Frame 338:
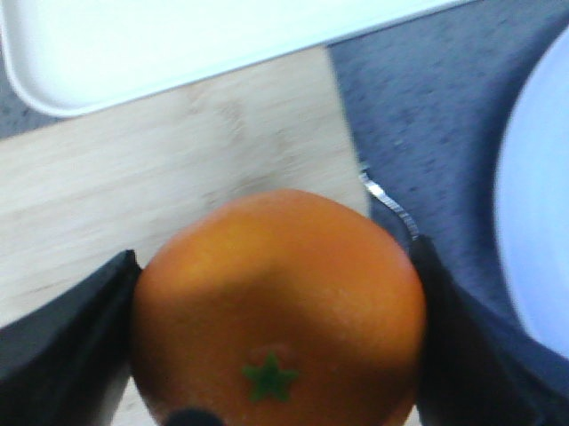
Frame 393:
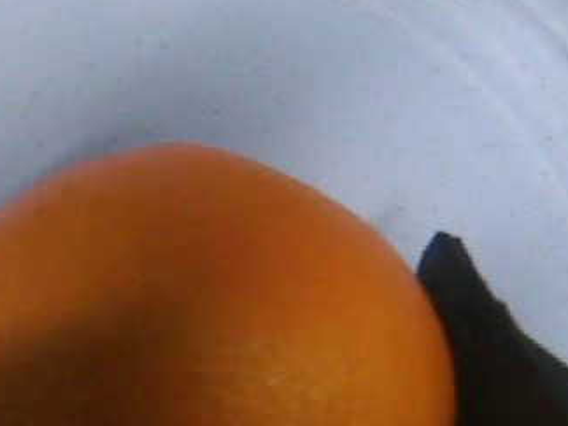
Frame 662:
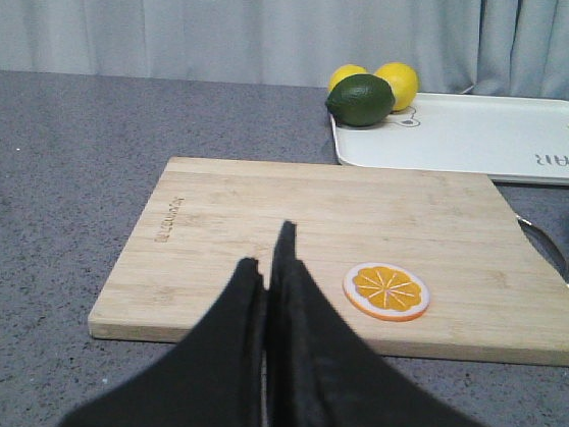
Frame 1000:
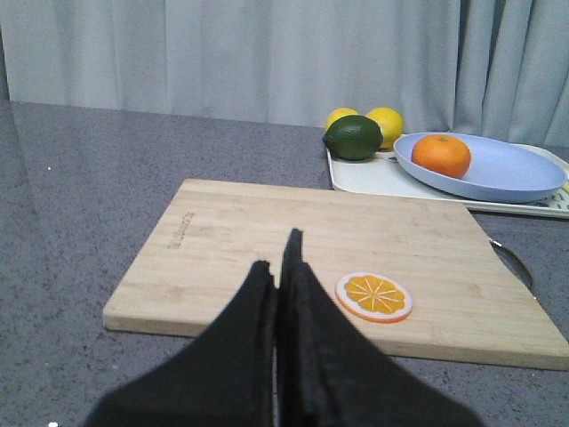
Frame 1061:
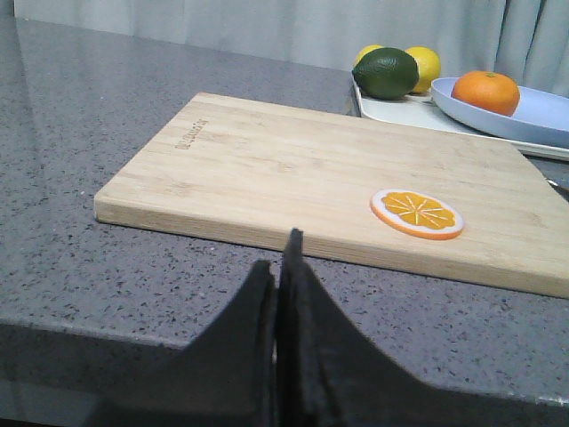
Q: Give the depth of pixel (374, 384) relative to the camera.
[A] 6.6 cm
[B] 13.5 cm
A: A
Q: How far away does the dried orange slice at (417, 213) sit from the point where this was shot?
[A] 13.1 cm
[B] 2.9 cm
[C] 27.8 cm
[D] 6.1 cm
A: C
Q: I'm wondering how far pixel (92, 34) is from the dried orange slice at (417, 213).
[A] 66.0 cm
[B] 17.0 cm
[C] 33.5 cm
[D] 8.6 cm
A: A
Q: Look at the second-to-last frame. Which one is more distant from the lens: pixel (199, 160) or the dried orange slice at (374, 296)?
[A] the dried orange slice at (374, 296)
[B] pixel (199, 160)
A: B
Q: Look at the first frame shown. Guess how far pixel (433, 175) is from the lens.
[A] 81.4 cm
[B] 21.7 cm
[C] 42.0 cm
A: B
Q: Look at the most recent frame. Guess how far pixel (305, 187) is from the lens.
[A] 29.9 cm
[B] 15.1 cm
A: A
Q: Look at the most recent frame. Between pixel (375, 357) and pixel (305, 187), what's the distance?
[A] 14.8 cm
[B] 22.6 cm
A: B
